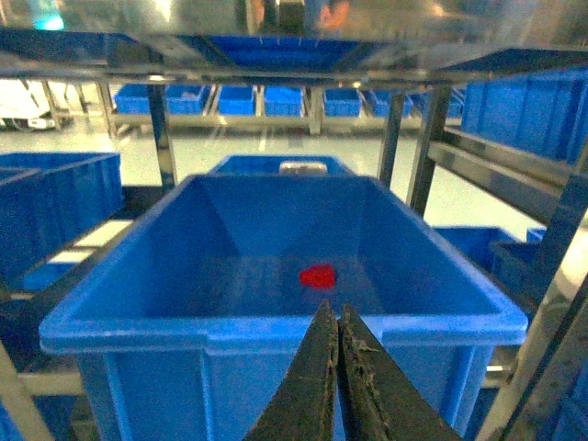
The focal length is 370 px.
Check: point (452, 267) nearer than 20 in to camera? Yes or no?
yes
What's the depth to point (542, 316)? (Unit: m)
0.454 m.
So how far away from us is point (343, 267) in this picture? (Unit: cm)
That's 71.4 cm.
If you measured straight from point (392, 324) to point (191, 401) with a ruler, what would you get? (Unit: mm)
It's about 162 mm.
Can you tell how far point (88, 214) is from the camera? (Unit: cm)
About 92.3 cm.
